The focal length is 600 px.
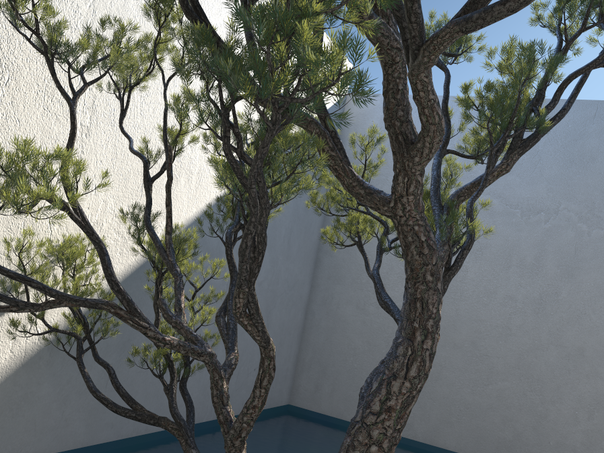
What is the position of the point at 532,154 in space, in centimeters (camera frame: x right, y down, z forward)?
(174, -54, 453)

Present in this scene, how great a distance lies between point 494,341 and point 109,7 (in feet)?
11.0

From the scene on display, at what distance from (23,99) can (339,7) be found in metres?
1.85

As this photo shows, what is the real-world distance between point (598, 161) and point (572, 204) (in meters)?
0.36

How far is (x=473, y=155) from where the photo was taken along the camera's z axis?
2372mm

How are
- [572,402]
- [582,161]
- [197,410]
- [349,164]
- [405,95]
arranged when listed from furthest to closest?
1. [582,161]
2. [572,402]
3. [197,410]
4. [349,164]
5. [405,95]

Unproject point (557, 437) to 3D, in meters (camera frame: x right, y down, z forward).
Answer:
(1.82, 1.49, 4.09)

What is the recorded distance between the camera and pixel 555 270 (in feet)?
14.1

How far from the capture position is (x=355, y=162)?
5.16m

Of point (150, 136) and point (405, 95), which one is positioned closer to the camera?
point (405, 95)

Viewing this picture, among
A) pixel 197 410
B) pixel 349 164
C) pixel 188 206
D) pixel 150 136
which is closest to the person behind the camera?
pixel 349 164

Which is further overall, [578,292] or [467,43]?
[578,292]

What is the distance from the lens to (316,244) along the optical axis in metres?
5.13

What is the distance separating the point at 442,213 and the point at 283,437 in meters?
2.58

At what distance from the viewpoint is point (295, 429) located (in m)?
4.36

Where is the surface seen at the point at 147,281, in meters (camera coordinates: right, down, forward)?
(-0.85, 0.30, 3.27)

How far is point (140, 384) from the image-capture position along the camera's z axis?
10.9ft

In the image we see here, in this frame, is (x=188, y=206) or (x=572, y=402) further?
(x=572, y=402)

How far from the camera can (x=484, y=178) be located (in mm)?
2038

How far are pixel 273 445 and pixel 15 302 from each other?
8.18ft

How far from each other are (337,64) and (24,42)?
75.2 inches

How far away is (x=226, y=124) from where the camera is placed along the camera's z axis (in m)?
1.46

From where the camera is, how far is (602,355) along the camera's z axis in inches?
160
